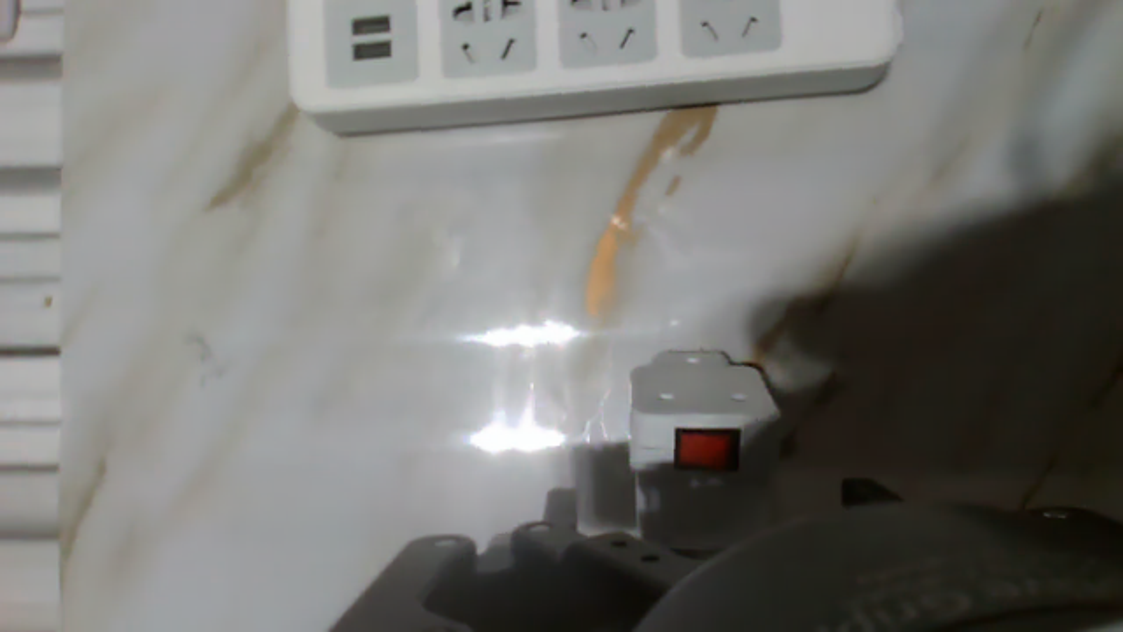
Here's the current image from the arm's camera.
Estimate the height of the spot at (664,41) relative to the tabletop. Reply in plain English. It's 3.1 cm up.
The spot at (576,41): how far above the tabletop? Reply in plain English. It's 3.1 cm up.
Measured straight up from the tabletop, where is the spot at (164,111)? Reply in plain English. Its height is 0.0 cm.
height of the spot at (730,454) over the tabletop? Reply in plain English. It's 7.4 cm up.
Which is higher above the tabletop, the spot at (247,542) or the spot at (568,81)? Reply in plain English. The spot at (568,81) is higher.
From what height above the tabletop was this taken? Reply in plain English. The camera is at 30.5 cm.
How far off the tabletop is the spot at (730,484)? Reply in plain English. Its height is 7.0 cm.
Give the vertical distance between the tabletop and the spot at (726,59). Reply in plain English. It's 3.0 cm up.
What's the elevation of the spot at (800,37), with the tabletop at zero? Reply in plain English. Its height is 3.1 cm.
